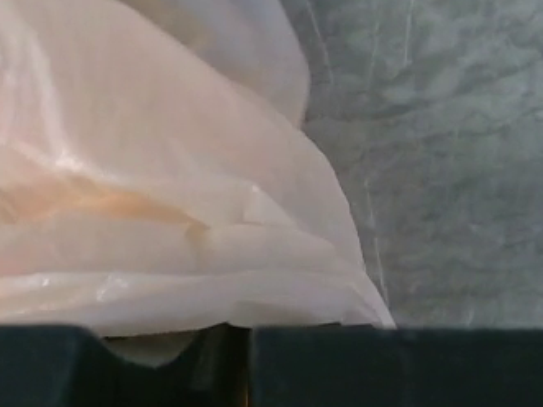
As far as I can tell, the point at x=397, y=127 is 0.199 m from the camera.
The scene depth at the point at x=399, y=122 is 0.199 m.
From the viewpoint of this photo, the point at x=438, y=123 is 0.196 m away.
The estimated depth of the point at x=529, y=246 from the camera is 0.200 m.
From the viewpoint of this photo, the point at x=486, y=242 is 0.202 m away.
